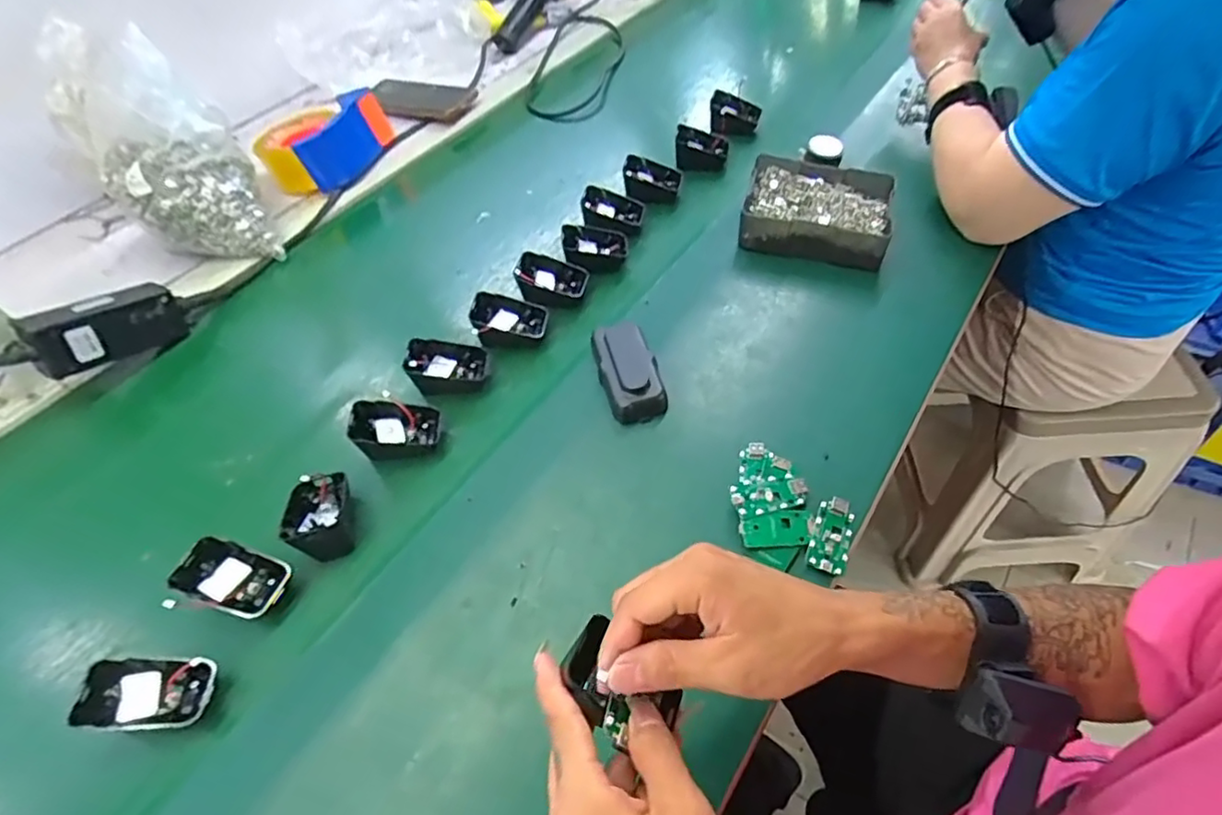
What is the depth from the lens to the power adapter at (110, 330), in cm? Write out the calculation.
Opposite edges: (29, 351), (183, 308)
Real size parallel to the image plane ~ 14.8 cm
Size in the image = sqrt((183 - 29)**2 + (351 - 308)**2) = 160 px
Focal length ~ 610 px
Distance from the camera = focal length * real size / size in the image = 610 * 14.8 / 160 = 56.4 cm
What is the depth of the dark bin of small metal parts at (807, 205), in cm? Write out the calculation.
Opposite edges: (744, 199), (892, 225)
Real size parallel to the image plane ~ 16.8 cm
Size in the image = sqrt((892 - 744)**2 + (225 - 199)**2) = 150 px
Distance from the camera = focal length * real size / size in the image = 610 * 16.8 / 150 = 68.3 cm
